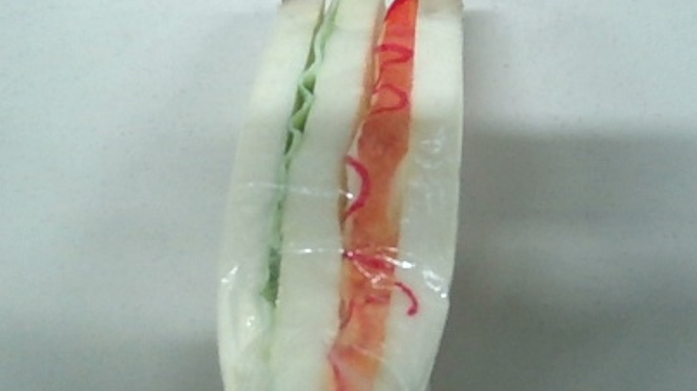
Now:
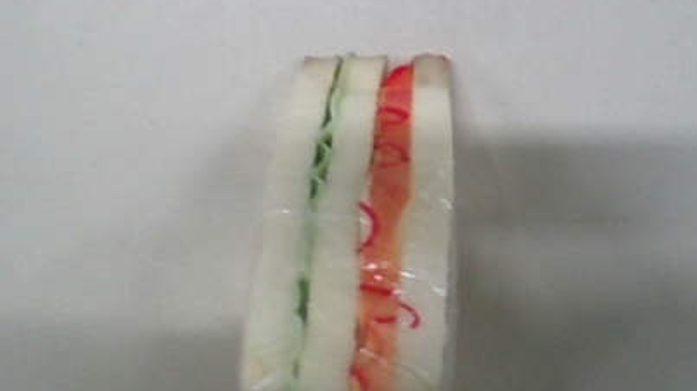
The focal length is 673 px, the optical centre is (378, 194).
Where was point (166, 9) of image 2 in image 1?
[208, 16]
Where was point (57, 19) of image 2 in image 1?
[95, 26]
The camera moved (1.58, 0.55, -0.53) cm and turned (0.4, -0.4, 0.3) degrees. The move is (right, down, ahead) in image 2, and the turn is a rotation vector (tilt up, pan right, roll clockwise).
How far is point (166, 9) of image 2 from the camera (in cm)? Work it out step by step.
Match in image 1: (208, 16)
Lens distortion: small
Without the rotation = (208, 16) rotated by (-0.4, 0.4, -0.3) degrees = (212, 22)
Parallax in x = 212 - 166 = 46 px
Pixels from centre = 212 - 378 = -166 px
Depth = (focal length * move right - pixels from centre * move ahead) / parallax = (673 * 1.58 - (-166) * (-0.53)) / 46 = (1063.34 - 87.98) / 46 = 975.36 / 46 = 21.2 cm
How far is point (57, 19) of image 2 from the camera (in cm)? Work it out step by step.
Match in image 1: (95, 26)
Lens distortion: small
Without the rotation = (95, 26) rotated by (-0.4, 0.4, -0.3) degrees = (100, 33)
Parallax in x = 100 - 57 = 43 px
Pixels from centre = 100 - 378 = -278 px
Depth = (focal length * move right - pixels from centre * move ahead) / parallax = (673 * 1.58 - (-278) * (-0.53)) / 43 = (1063.34 - 147.34) / 43 = 916 / 43 = 21.3 cm
